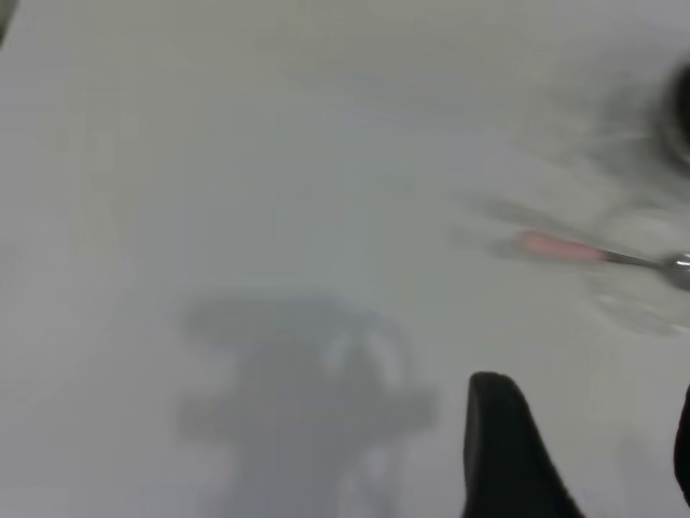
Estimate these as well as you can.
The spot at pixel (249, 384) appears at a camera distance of 42.3 centimetres.
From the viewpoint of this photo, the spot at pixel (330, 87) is 45.5 centimetres away.
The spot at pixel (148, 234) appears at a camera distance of 43.4 centimetres.
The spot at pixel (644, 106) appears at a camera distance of 46.2 centimetres.
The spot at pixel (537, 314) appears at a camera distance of 43.8 centimetres.
